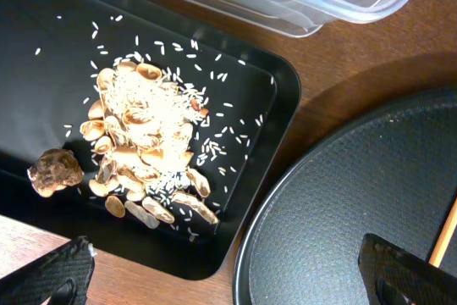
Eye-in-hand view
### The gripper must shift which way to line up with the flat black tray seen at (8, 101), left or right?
left

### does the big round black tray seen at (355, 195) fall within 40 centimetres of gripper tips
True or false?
true

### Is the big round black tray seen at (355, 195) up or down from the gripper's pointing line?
down

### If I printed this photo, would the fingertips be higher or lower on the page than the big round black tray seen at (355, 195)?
lower

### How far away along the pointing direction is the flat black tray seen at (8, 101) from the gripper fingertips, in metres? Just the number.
0.16

